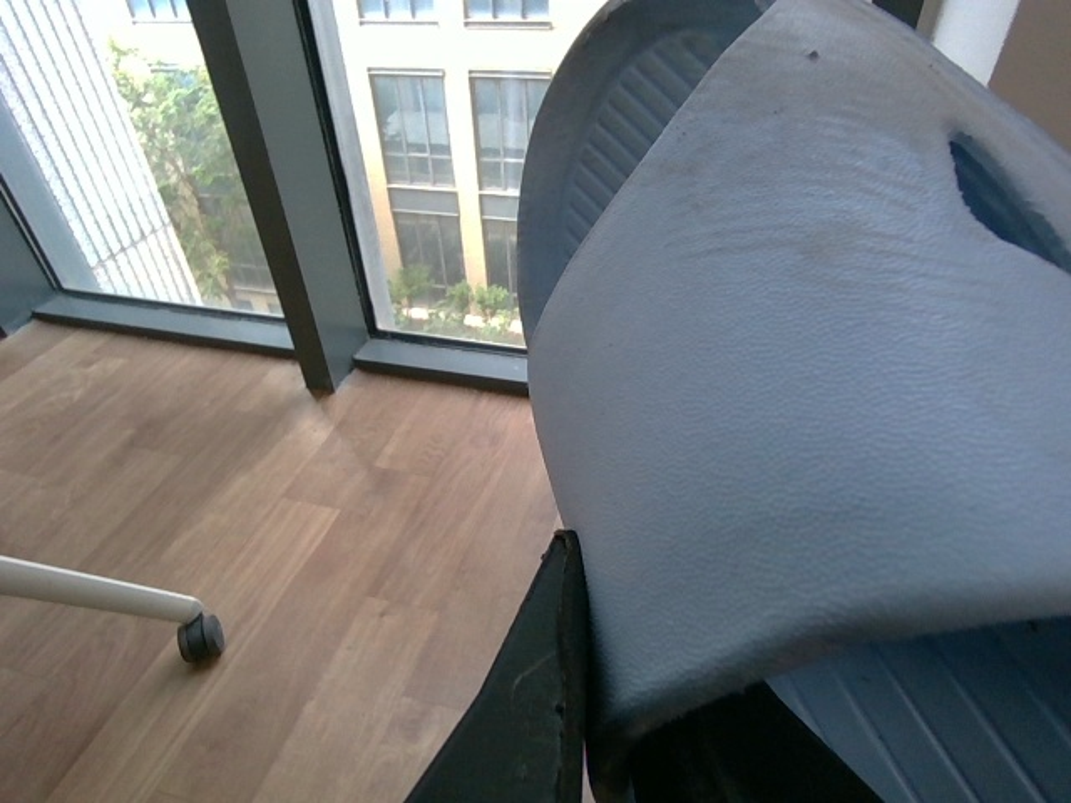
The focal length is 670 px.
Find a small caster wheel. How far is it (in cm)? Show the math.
Position in the image: (203, 634)
Edge pixels: (194, 620), (207, 658)
Apparent span = sqrt((207 - 194)^2 + (658 - 620)^2) = 40 px
Real span: about 4.9 cm
Depth = focal length * real span / apparent span = 670 * 4.9 / 40 = 82.1 cm
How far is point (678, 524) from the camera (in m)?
0.071
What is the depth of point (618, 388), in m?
0.086
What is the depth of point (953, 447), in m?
0.060
